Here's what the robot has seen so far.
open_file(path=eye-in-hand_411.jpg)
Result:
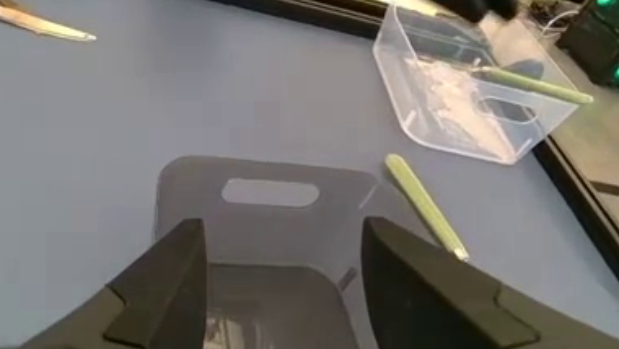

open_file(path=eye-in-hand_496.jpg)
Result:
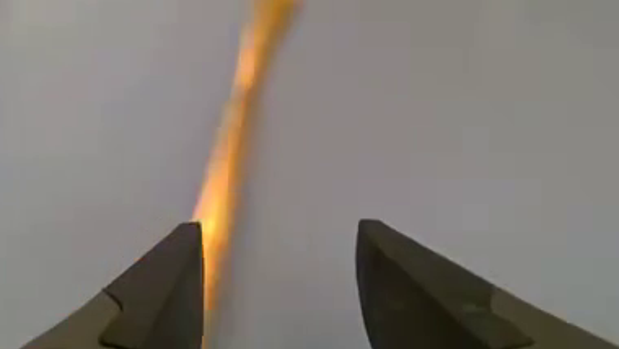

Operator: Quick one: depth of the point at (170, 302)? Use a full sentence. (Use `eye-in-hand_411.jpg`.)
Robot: Seen from the camera, the point at (170, 302) lies at a depth of 2.7 inches.
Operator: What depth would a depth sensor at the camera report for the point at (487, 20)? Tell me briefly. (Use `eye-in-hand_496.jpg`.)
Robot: The depth of the point at (487, 20) is 8.0 inches.
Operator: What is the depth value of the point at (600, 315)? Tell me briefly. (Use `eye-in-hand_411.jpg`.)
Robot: The scene depth at the point at (600, 315) is 16.7 inches.
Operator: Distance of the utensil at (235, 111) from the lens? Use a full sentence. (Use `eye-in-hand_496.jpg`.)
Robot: The utensil at (235, 111) has a depth from the camera of 6.9 inches.
